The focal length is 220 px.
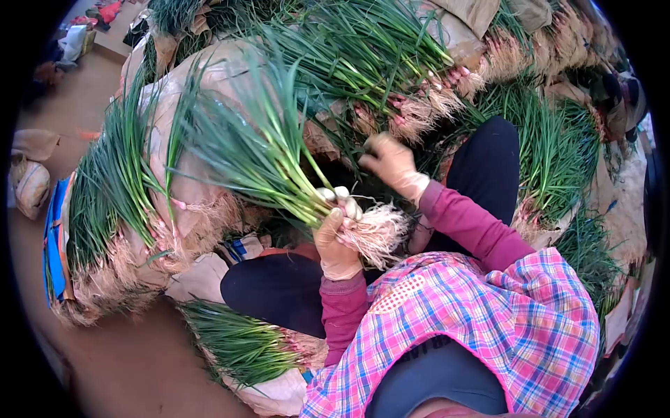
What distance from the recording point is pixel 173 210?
0.399m

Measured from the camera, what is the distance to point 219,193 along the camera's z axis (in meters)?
0.465

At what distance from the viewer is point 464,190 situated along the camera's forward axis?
1.381 ft

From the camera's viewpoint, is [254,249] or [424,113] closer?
[424,113]

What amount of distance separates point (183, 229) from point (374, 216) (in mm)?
421

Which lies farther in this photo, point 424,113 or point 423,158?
point 423,158

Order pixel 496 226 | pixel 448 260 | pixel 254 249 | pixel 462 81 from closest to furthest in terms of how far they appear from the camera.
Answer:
pixel 496 226
pixel 448 260
pixel 462 81
pixel 254 249

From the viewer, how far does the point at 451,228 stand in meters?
0.360

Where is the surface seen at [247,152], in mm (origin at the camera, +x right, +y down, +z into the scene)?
(-152, -88, 344)

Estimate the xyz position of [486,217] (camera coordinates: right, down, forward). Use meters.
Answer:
(0.277, 0.026, 0.320)

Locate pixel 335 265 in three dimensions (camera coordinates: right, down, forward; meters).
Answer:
(0.001, 0.105, 0.349)

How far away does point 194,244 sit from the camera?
467 mm

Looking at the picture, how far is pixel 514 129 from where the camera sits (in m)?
0.363

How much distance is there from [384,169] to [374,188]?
0.780 ft

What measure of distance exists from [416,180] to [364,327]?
0.927 ft

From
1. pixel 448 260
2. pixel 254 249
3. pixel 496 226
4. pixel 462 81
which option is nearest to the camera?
pixel 496 226

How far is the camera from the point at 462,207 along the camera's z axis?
1.142ft

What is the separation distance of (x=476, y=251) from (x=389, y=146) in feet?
0.887

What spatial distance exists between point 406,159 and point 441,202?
0.368ft

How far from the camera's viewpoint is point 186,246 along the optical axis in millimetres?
447

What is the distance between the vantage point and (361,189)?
0.662m

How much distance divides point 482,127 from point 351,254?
1.389ft

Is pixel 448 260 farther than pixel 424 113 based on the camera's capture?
No
